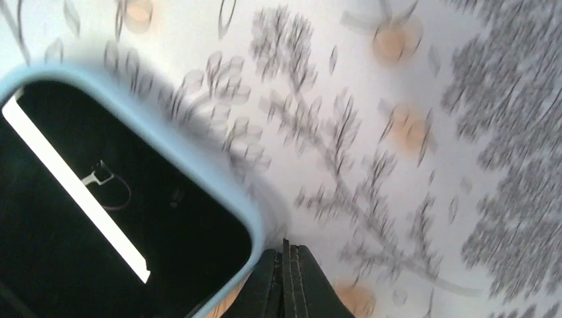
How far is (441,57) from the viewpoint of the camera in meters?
0.09

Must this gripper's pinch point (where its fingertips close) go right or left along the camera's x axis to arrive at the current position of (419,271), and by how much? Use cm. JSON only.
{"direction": "right", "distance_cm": 5.0}

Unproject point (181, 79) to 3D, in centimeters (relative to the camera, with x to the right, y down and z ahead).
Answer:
(-2.8, -2.3, 7.9)

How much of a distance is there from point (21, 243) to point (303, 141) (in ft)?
0.28

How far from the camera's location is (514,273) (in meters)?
0.11

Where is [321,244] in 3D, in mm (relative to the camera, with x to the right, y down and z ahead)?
(13, 28, 97)

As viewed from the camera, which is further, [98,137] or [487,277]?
[487,277]

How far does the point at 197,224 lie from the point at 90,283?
36 mm

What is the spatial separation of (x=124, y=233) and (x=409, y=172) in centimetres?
9.2

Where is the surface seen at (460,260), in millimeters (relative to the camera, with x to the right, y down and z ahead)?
(68, 38, 108)

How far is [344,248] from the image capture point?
9.9cm

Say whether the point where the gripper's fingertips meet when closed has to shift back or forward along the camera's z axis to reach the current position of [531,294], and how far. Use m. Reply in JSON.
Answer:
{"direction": "forward", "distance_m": 0.022}

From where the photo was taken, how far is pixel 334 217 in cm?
9.6

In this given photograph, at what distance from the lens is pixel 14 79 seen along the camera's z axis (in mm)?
73

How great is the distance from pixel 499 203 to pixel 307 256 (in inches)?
3.04

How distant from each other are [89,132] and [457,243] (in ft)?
0.42

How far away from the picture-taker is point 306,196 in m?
0.09

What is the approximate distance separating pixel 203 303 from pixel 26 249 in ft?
0.17

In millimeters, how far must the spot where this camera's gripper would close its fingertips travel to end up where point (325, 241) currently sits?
14

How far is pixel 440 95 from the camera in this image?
91mm

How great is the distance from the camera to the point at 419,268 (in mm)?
106

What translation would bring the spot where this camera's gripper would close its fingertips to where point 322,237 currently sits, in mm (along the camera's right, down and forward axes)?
(12, -8, 1)

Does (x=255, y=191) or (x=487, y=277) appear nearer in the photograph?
(x=255, y=191)

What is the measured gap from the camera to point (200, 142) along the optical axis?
0.08 meters
